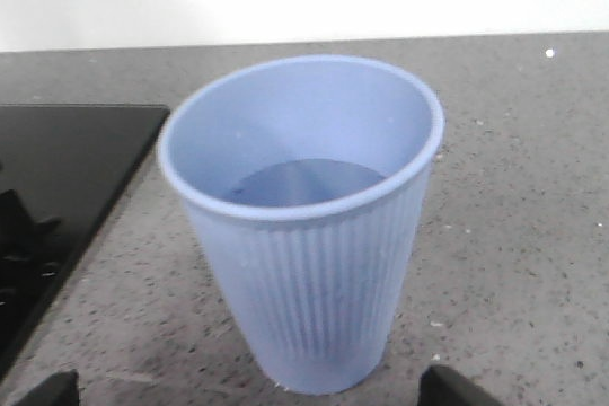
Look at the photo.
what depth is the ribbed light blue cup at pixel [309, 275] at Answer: 15.3 centimeters
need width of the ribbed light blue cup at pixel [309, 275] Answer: 7.4 centimeters
